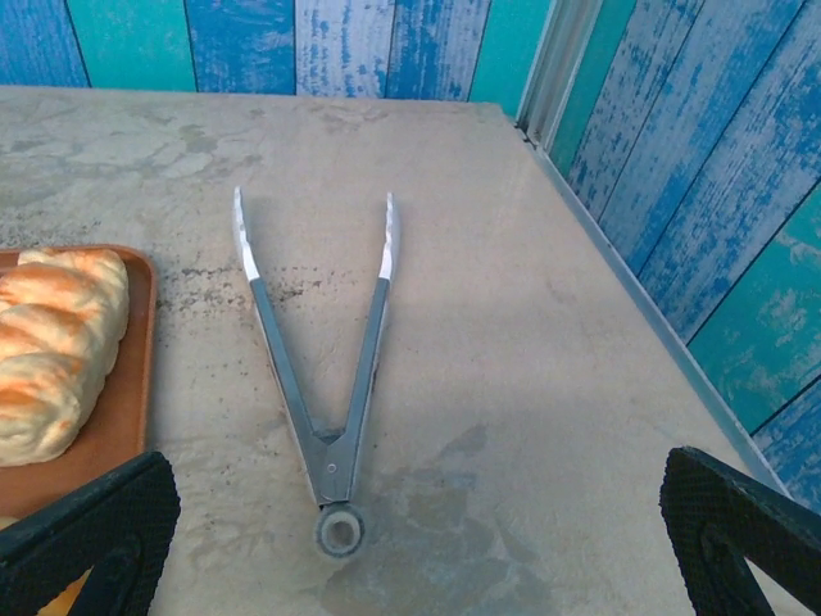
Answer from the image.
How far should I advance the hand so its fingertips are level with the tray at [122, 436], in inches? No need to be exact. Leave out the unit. 4
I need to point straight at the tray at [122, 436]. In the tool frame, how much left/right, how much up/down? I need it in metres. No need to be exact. 0.14 left, 0.09 down
